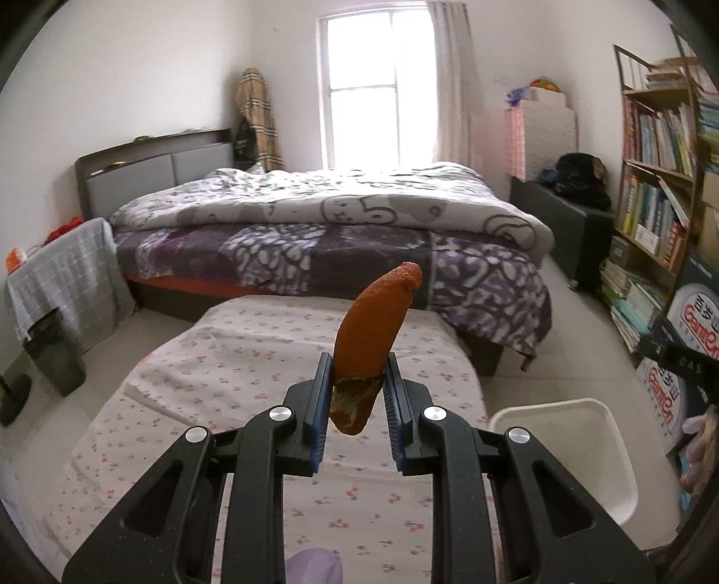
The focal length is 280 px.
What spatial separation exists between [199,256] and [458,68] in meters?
2.411

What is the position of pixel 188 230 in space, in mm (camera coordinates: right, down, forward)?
(-646, -242, 882)

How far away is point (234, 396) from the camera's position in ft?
1.192

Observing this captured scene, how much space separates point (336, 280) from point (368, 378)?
0.510 m

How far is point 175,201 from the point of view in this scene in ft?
4.312

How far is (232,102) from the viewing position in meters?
1.966

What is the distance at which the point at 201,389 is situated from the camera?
0.367 m

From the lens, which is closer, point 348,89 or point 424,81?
point 424,81

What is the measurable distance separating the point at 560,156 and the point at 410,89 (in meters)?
1.430

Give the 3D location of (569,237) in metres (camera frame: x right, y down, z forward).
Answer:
(1.008, -0.272, 1.035)

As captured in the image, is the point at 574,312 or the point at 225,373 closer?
the point at 225,373

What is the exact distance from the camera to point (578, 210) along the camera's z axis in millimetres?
916

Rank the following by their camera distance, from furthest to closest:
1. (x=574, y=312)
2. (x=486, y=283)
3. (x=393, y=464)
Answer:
(x=574, y=312), (x=486, y=283), (x=393, y=464)

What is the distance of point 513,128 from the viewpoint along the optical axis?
165.0 cm

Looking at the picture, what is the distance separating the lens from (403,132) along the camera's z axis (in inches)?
87.62

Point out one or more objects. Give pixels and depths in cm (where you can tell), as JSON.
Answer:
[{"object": "bookshelf", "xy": [652, 180]}, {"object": "small-flower cloth", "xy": [234, 369], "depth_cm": 41.2}, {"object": "white trash bin", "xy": [616, 454]}]

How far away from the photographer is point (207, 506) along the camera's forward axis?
0.046 metres

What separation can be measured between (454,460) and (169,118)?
2414 mm
